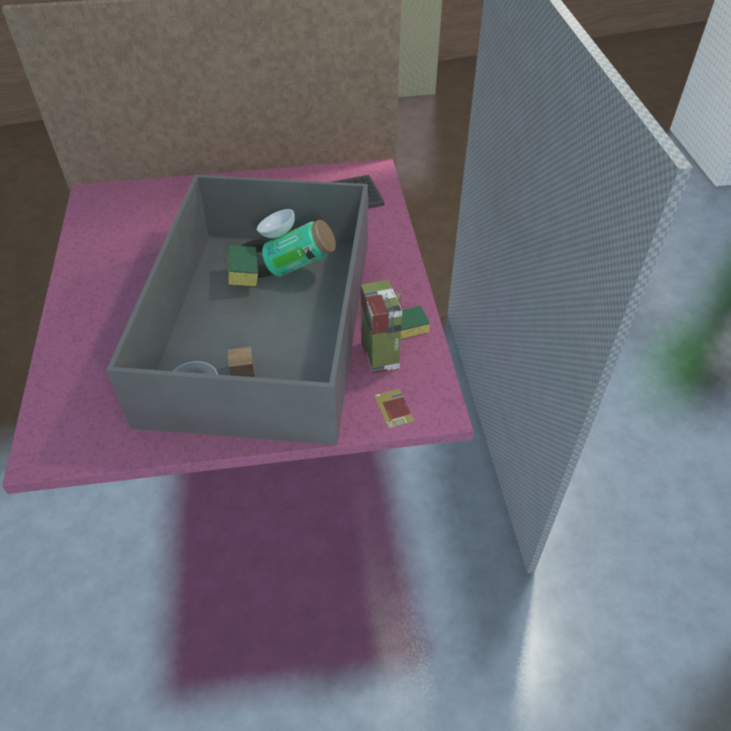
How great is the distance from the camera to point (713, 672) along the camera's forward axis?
66.71 inches

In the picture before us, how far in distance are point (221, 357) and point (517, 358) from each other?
727 millimetres

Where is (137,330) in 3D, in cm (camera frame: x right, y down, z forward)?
(-43.0, -6.7, 134.1)

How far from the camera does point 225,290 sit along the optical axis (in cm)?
161.8

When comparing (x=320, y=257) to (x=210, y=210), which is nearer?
(x=320, y=257)

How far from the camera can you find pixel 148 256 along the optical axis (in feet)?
5.592

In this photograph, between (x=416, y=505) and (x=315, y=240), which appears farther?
(x=416, y=505)

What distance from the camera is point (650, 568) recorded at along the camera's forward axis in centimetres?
187.0

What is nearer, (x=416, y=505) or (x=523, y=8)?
(x=523, y=8)

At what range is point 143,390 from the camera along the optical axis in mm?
1270

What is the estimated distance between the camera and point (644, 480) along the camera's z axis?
204.8cm

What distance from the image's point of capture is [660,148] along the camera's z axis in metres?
0.991

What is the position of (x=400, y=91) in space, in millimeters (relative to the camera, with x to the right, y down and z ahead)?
(171, -1350, 3495)

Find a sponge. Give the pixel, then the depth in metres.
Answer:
(242, 265), 1.563 metres

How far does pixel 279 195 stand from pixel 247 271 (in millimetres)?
216

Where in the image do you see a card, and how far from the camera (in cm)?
[394,408], 139.4 cm

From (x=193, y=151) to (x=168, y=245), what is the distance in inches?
20.39

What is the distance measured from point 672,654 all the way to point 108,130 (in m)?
1.906

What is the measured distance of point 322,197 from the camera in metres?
1.634
